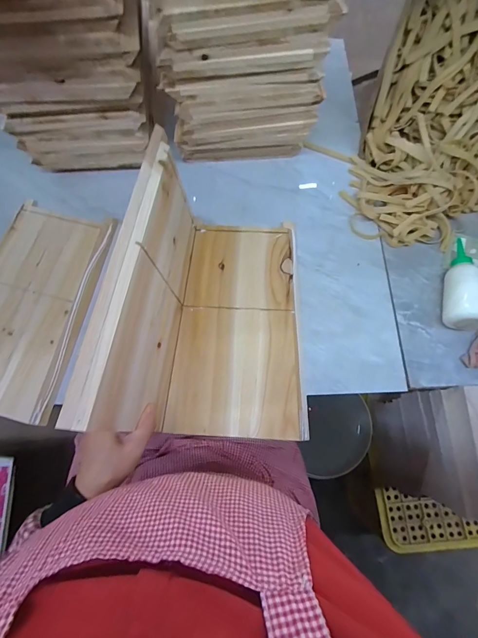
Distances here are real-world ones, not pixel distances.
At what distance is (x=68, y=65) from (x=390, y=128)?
1.807 ft

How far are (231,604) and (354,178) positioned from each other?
25.41 inches

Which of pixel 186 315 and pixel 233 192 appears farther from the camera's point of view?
pixel 233 192

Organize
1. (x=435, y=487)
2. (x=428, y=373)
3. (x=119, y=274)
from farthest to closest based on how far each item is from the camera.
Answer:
(x=435, y=487), (x=428, y=373), (x=119, y=274)

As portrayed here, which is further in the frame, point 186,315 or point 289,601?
point 186,315

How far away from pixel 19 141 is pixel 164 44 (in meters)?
0.314

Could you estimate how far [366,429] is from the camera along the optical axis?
2.546 ft

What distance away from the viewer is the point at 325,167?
0.617 meters

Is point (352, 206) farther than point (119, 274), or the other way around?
point (352, 206)

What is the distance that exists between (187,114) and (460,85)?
1.543 ft

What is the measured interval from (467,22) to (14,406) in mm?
936

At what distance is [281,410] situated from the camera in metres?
0.474

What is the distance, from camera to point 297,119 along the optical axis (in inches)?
20.76

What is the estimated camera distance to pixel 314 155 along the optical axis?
630 mm

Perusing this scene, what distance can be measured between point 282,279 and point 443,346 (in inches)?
11.24

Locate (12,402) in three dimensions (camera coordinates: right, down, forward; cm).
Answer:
(-35.8, 13.1, 49.1)

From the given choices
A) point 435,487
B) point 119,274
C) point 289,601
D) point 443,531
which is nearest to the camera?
point 289,601

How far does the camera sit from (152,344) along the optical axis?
0.409m

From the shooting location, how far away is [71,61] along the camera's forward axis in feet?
1.354

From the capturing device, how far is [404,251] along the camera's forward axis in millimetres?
559

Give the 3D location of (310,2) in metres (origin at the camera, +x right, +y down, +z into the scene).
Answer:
(0.087, -0.386, 0.379)

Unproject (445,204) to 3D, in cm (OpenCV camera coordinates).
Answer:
(35.2, -19.5, 52.9)

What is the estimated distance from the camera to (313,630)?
17.7 centimetres
